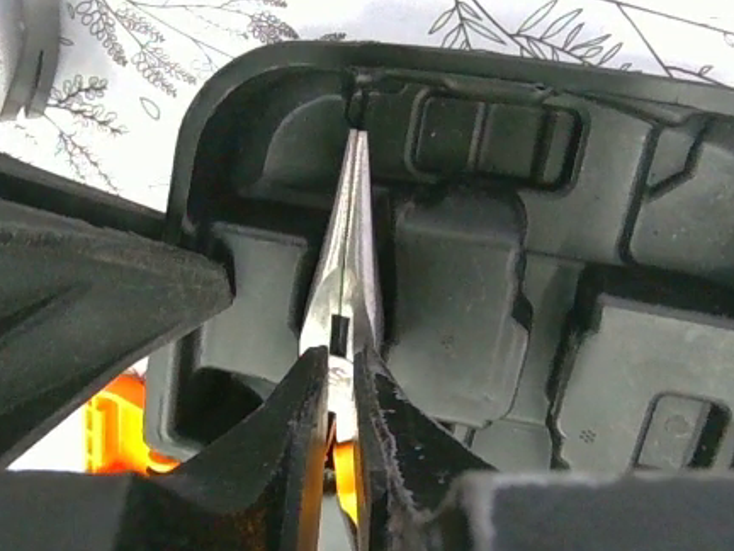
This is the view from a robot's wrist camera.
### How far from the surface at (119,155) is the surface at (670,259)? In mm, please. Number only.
145

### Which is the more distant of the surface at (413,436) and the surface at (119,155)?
surface at (119,155)

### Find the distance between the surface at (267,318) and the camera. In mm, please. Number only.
157

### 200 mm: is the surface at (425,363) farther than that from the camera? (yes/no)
No

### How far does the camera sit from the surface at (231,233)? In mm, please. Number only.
151

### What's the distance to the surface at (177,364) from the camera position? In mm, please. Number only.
161

